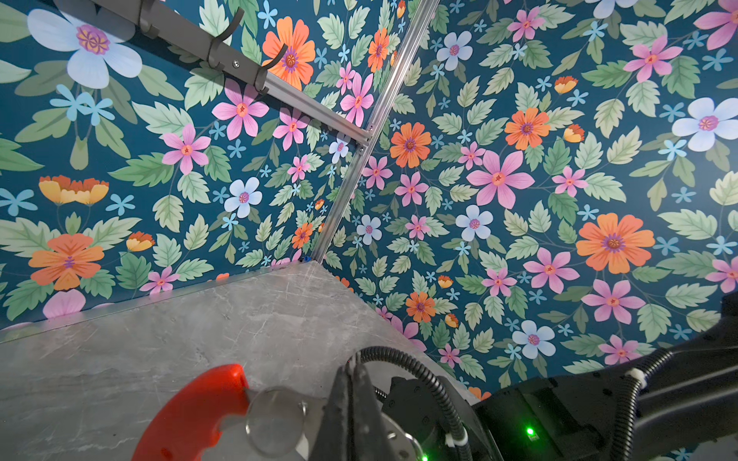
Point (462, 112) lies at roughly 0.673 m from the camera.
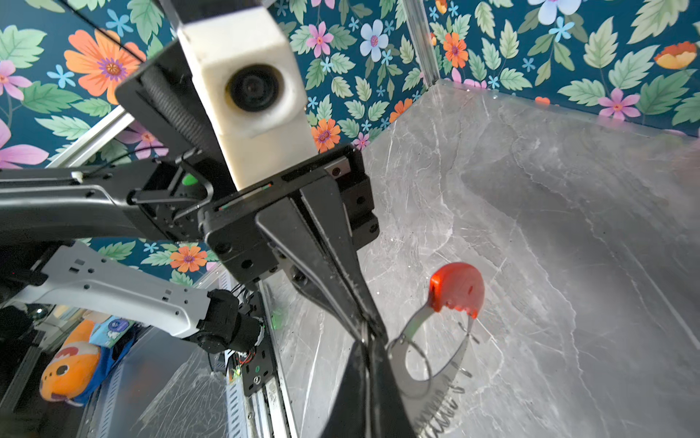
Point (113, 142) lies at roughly 0.515 m from the camera.
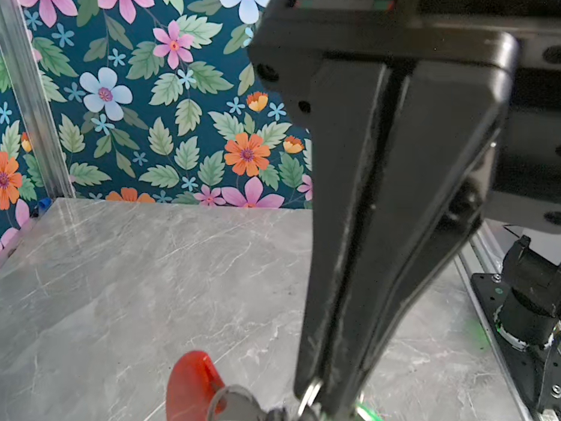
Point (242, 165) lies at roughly 0.788 m from the camera.
